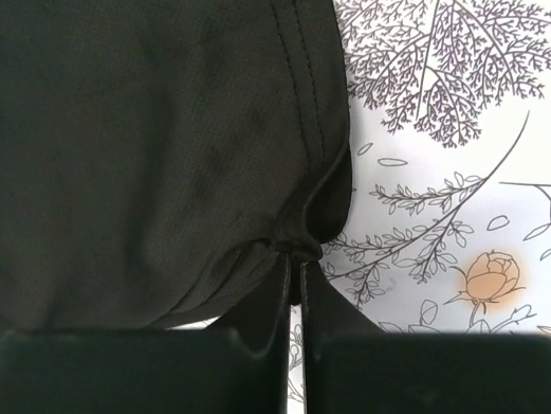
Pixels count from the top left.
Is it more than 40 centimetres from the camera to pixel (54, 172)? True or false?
False
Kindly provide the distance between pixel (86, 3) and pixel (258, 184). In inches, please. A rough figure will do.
Roughly 3 inches
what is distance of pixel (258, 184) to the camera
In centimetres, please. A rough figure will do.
Roughly 14 centimetres
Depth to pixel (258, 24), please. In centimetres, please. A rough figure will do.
Roughly 13 centimetres
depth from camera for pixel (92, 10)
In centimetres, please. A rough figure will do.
Roughly 14 centimetres
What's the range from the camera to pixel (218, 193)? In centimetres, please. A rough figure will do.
Roughly 15 centimetres
